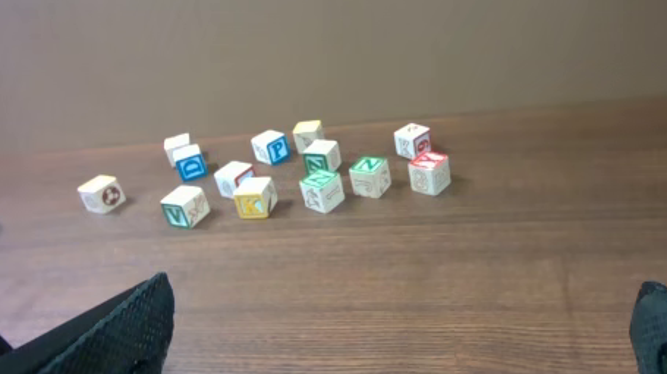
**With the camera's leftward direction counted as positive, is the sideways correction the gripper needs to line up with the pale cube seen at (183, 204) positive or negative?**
Positive.

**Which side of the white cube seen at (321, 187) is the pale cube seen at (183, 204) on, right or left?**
Left.

